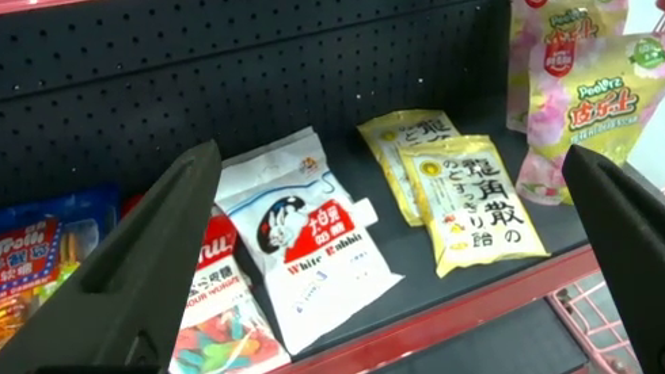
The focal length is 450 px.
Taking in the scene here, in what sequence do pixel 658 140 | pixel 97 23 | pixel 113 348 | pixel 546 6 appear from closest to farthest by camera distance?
pixel 113 348 < pixel 97 23 < pixel 546 6 < pixel 658 140

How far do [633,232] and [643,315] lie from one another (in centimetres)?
1.7

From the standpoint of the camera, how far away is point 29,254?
49.6 cm

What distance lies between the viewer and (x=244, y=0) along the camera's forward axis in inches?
18.89

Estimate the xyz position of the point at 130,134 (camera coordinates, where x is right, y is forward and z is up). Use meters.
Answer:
(-0.237, 0.542, 0.062)

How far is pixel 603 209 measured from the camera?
0.104 m

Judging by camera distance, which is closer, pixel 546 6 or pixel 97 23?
pixel 97 23

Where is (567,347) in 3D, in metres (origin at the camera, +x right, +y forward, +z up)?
(0.448, 0.820, -0.306)

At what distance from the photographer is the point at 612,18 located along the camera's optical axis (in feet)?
1.869

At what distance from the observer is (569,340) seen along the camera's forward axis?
828 mm

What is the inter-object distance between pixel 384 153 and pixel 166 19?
0.304 meters

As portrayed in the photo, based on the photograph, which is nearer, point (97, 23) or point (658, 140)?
point (97, 23)

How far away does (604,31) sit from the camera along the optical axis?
572mm

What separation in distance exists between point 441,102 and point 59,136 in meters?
0.502

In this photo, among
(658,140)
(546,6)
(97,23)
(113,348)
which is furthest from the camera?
(658,140)

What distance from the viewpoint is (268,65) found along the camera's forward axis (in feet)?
1.771

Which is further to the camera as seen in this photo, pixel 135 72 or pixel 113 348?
pixel 135 72

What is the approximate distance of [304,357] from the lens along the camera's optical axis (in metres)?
0.447

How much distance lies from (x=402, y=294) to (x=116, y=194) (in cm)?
37.4

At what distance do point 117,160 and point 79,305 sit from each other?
531 mm

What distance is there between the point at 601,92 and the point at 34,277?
0.629 metres

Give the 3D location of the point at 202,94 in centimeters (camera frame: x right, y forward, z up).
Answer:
(-15.2, 53.7, 11.0)

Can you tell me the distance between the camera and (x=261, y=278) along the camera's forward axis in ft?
1.606
